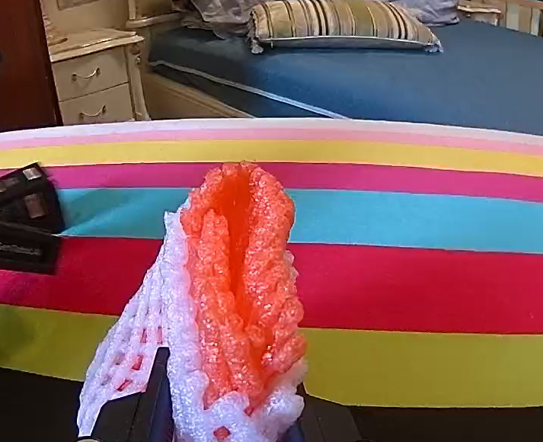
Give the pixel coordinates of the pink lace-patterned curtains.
No pink lace-patterned curtains in view.
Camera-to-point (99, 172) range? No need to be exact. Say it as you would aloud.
Three hundred fifty-three millimetres.
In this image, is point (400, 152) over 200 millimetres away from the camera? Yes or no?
Yes.
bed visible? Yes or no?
Yes.
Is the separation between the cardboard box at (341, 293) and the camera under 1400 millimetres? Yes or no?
Not in frame.
